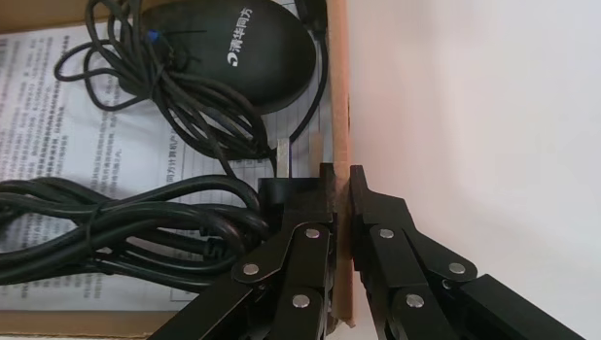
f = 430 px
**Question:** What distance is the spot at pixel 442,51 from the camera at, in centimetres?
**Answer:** 23.5

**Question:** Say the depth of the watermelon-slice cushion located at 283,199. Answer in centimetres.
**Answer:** can't see any watermelon-slice cushion

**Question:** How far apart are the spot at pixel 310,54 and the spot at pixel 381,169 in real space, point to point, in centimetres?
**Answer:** 7.3

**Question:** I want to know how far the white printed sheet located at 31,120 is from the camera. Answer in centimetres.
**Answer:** 25.4

